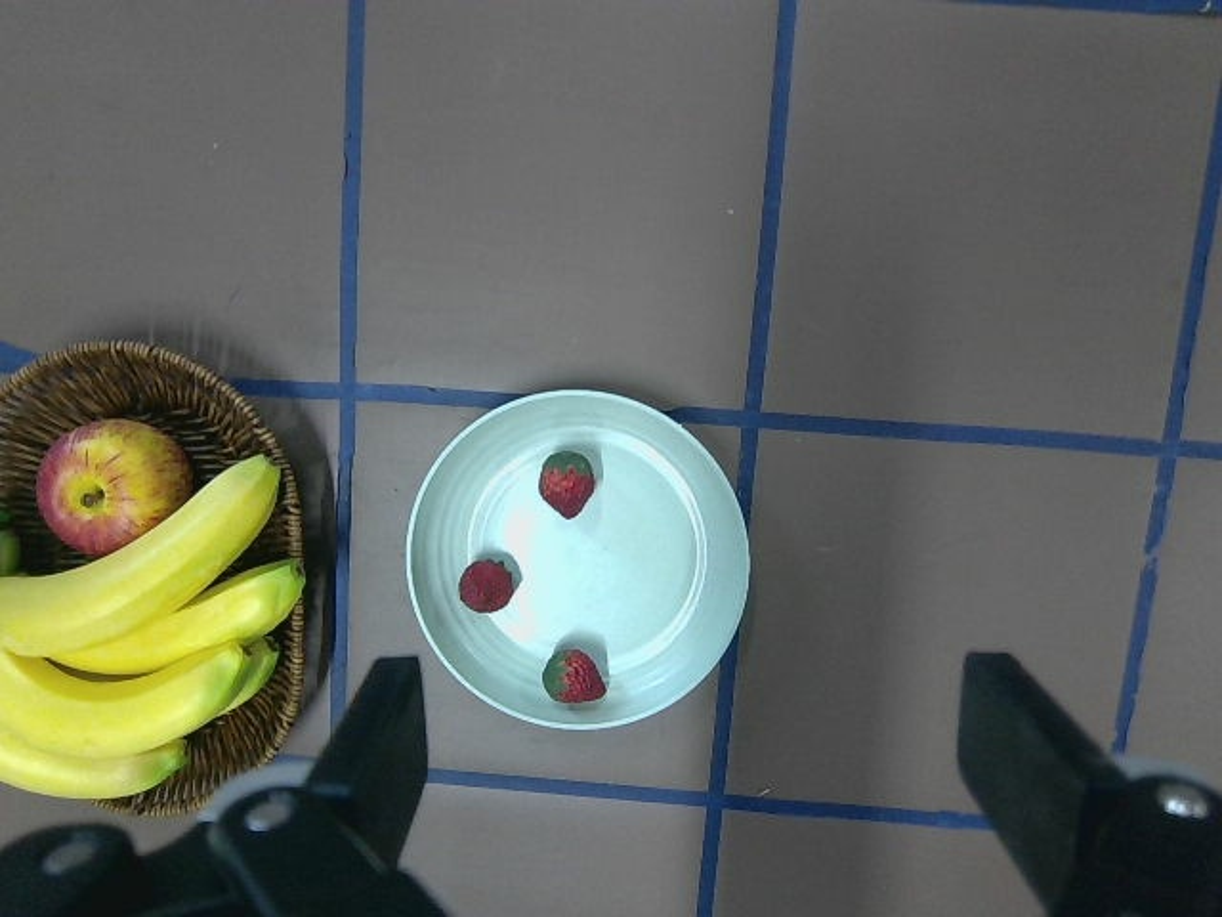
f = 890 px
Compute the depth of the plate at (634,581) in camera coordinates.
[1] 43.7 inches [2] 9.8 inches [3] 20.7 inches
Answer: 3
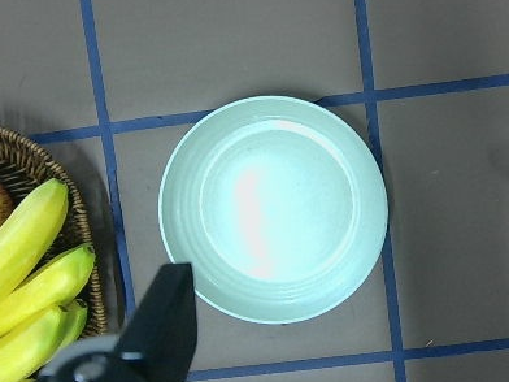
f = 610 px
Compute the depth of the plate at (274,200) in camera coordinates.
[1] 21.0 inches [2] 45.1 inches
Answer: 1
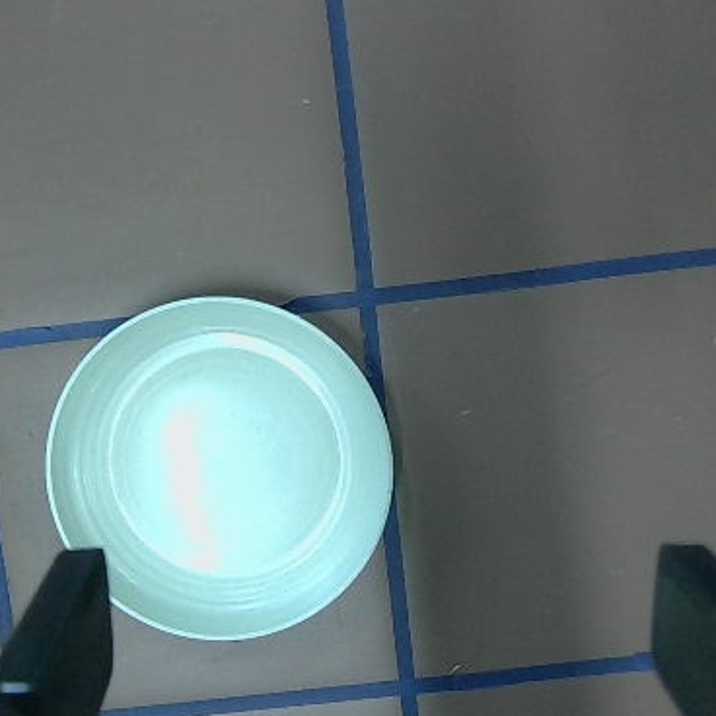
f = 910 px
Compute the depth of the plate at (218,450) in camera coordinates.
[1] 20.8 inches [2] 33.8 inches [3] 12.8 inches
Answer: 1
